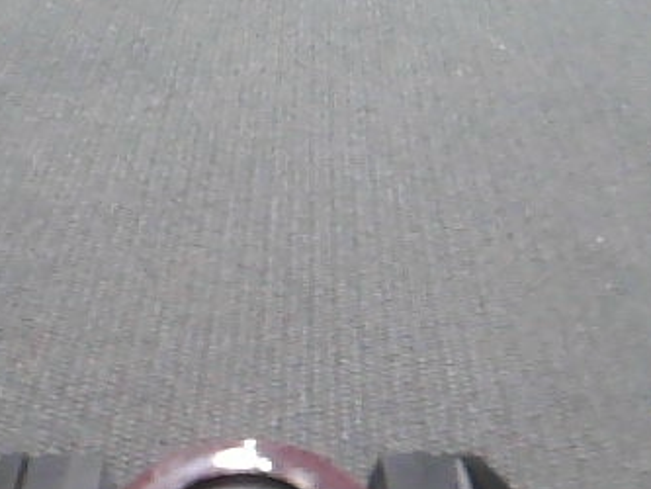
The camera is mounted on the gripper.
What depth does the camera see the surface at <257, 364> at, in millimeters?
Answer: Roughly 190 millimeters
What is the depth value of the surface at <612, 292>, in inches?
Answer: Roughly 8.5 inches
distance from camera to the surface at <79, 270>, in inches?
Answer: Roughly 8.3 inches
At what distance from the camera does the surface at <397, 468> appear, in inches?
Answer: Roughly 3.9 inches
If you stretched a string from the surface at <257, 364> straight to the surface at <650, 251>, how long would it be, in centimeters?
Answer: Roughly 9.9 centimeters
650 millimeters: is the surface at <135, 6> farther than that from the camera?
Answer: No
